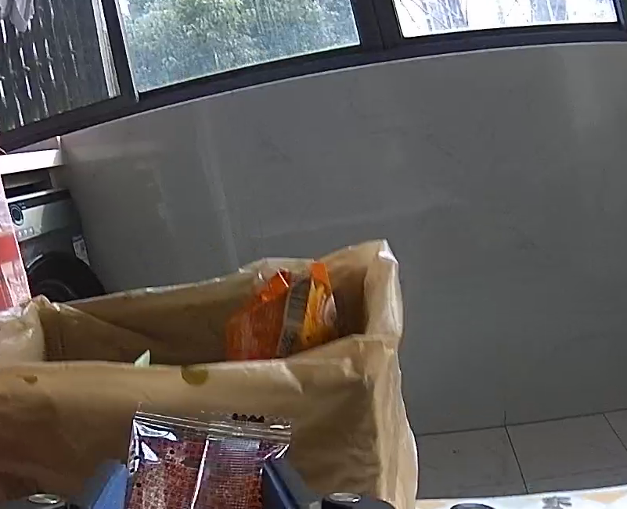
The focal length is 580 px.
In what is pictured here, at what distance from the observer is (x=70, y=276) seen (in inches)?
52.98

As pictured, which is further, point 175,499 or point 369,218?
point 369,218

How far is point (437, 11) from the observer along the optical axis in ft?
4.891

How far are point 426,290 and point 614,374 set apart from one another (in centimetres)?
60.8

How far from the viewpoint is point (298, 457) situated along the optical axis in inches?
8.58

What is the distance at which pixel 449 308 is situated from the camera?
148.7 cm

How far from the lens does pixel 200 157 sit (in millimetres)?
1491

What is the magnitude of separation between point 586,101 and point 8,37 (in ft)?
5.686

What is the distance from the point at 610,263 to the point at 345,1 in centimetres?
97.8

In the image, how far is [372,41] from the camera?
59.98 inches

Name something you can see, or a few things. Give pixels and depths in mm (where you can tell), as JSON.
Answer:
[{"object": "clear-wrapped brown snack packet", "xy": [199, 502]}, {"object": "orange bag", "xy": [290, 314], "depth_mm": 316}]

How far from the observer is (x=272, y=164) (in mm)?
1472

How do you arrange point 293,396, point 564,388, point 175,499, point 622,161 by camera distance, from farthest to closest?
point 564,388 > point 622,161 > point 293,396 > point 175,499

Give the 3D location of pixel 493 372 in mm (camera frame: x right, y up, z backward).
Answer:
(494, -300, -1507)

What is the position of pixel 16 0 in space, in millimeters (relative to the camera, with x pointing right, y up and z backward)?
(-836, 800, -1478)

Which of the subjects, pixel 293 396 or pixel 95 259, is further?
pixel 95 259

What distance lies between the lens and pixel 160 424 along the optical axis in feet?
0.435

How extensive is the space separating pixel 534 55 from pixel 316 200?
26.84 inches
